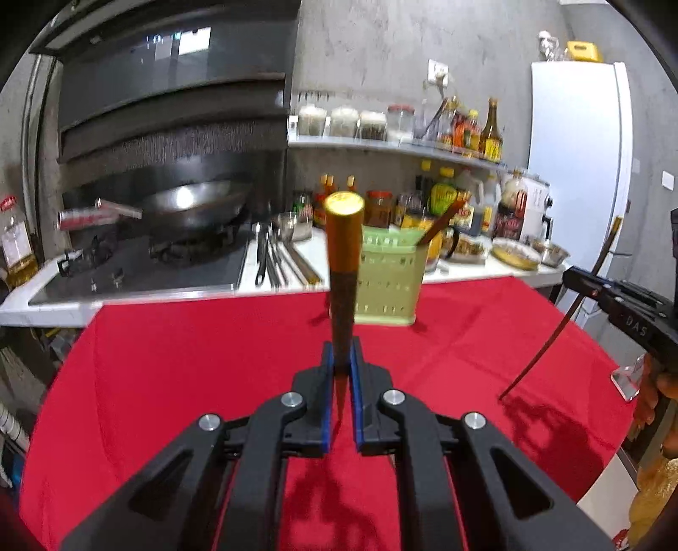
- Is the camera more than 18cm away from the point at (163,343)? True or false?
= True
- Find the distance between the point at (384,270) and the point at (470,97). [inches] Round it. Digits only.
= 36
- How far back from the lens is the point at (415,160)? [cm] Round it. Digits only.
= 82
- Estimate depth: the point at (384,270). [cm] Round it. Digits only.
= 36
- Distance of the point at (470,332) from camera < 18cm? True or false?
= False
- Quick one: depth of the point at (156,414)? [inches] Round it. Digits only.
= 9
